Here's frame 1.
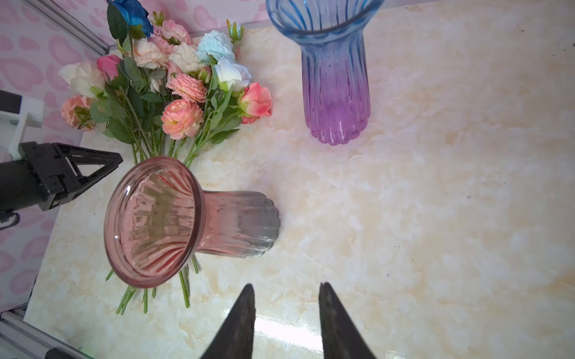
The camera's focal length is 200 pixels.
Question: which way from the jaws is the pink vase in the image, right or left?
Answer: left

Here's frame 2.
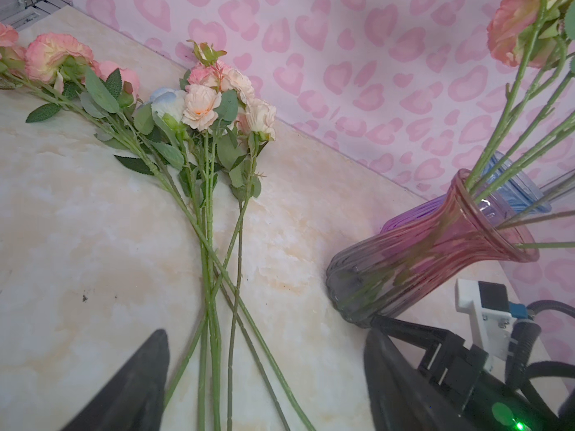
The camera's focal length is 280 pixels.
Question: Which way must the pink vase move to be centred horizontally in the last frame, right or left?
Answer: left

